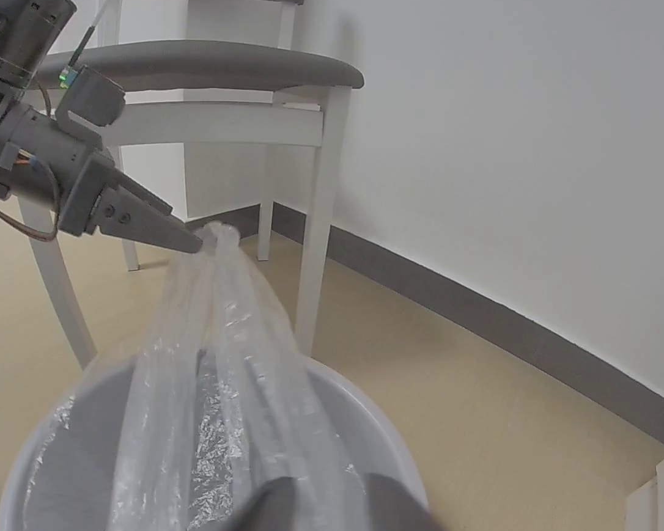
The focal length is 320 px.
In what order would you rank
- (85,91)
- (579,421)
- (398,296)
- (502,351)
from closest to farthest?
1. (85,91)
2. (579,421)
3. (502,351)
4. (398,296)

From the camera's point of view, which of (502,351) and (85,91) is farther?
(502,351)

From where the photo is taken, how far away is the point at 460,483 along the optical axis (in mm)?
357

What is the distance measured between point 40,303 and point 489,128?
98.0cm

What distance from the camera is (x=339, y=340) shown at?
0.589 metres

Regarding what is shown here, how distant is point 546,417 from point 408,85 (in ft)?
2.279

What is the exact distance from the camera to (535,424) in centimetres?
45.6

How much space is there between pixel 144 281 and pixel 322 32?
2.339 ft

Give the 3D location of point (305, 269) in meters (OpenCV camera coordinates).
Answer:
(-0.036, 0.006, 0.436)

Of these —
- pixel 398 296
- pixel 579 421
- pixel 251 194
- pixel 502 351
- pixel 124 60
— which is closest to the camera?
pixel 124 60

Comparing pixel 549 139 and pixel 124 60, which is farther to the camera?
pixel 549 139

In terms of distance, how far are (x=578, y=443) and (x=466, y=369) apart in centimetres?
25.6

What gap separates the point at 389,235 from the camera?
74.4 cm

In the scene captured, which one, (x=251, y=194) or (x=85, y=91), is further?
(x=251, y=194)

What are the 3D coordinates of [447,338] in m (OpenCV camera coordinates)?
(0.249, 0.150, 0.640)

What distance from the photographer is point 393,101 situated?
2.078 feet

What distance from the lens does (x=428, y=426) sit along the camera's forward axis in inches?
17.28

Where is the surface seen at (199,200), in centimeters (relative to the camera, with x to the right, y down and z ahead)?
(-32.9, -17.0, 76.0)

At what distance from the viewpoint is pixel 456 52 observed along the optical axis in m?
0.521

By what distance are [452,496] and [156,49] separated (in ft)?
1.970

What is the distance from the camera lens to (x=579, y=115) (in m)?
0.428

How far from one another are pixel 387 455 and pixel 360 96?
711 mm

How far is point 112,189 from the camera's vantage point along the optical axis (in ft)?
0.531
